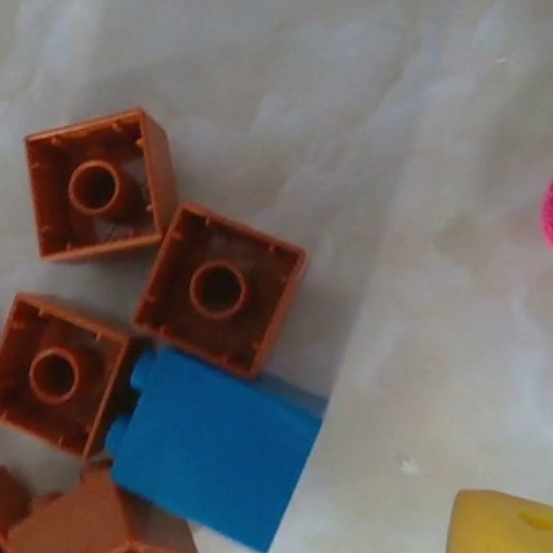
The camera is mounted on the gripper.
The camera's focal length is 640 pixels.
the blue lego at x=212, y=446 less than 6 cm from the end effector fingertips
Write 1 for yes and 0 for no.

1

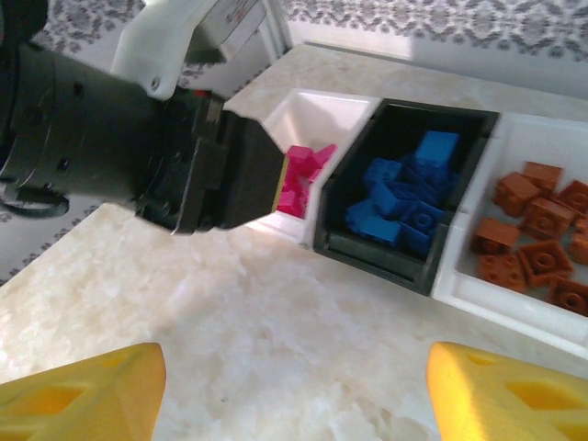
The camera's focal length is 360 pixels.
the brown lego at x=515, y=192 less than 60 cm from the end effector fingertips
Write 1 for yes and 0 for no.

1

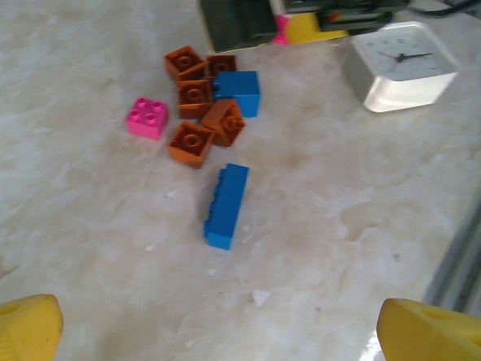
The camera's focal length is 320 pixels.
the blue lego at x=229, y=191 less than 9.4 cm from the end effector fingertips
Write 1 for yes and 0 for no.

0

